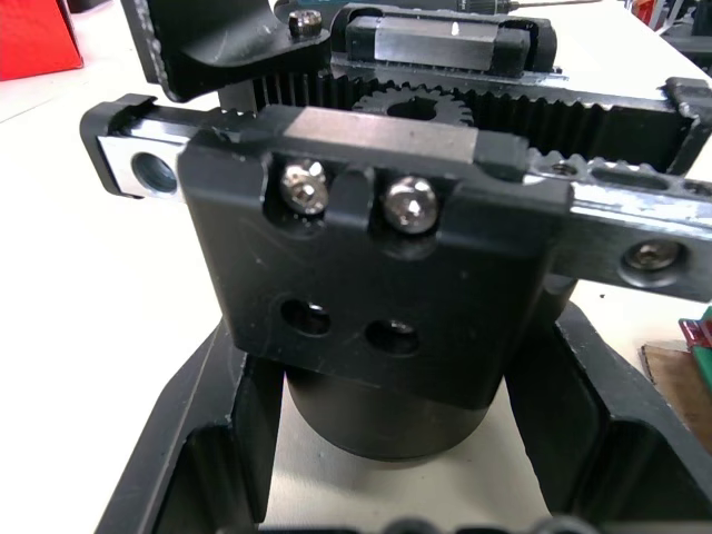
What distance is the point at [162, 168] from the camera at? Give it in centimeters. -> 6.8 centimetres
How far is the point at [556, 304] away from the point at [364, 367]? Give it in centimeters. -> 3.1 centimetres
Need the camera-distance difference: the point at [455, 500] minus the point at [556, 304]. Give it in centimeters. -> 2.2 centimetres
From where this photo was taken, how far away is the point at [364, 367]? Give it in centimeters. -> 6.1 centimetres
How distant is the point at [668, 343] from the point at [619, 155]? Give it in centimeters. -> 7.5 centimetres
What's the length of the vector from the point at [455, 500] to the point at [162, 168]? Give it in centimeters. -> 8.3 centimetres
